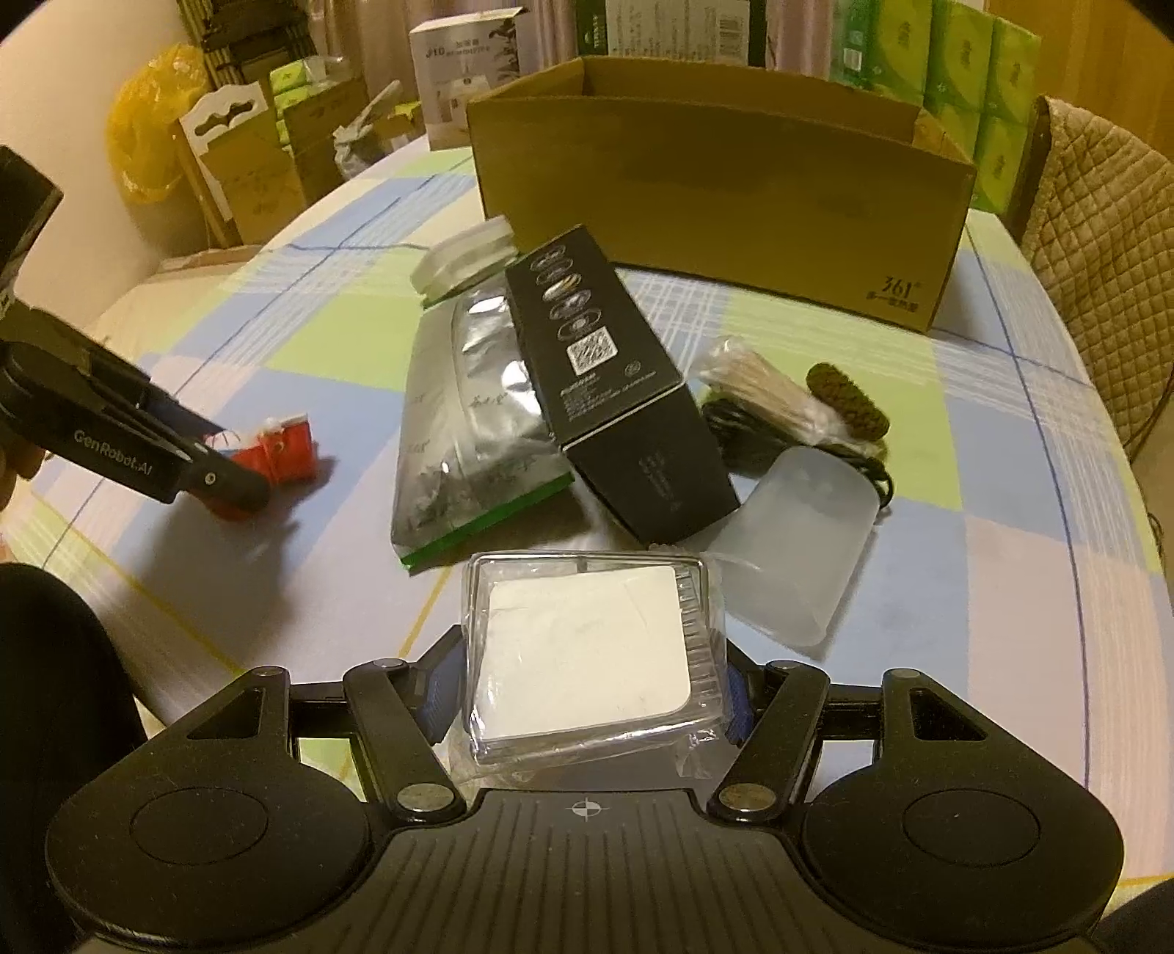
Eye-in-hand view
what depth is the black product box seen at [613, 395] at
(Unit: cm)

16.5 cm

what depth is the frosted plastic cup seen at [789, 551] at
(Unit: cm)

19.4 cm

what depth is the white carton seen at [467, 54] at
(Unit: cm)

47.6 cm

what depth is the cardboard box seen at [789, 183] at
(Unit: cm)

27.1 cm

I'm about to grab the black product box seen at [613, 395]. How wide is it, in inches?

1.7 in

